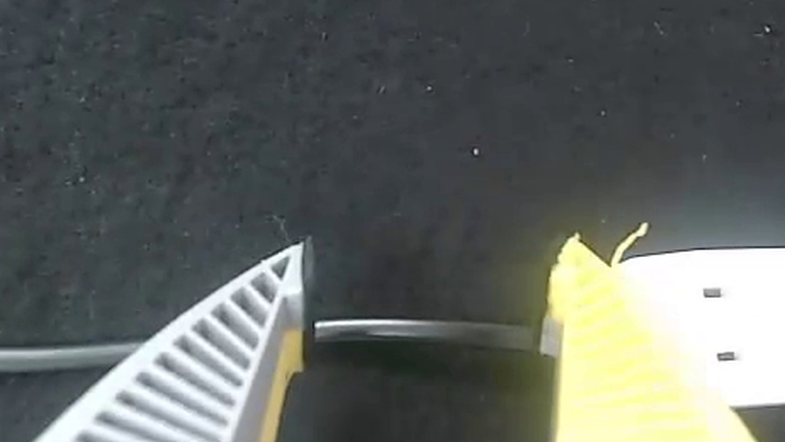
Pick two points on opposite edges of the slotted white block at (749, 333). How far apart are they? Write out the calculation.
Real span ≈ 3.0 cm
Endpoints: (744, 249), (754, 406)
Span in the image = √((754 − 744)² + (406 − 249)²) = 157 px
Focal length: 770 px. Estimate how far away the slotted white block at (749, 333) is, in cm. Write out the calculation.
Depth = focal length × real span / span in the image = 770 × 3.0 / 157 = 14.7 cm
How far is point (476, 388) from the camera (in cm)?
15.3
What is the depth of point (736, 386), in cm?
14.2
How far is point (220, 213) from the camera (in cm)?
15.7
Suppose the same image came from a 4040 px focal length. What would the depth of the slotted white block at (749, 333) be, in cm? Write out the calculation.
Depth = focal length × real span / span in the image = 4040 × 3.0 / 157 = 77.2 cm
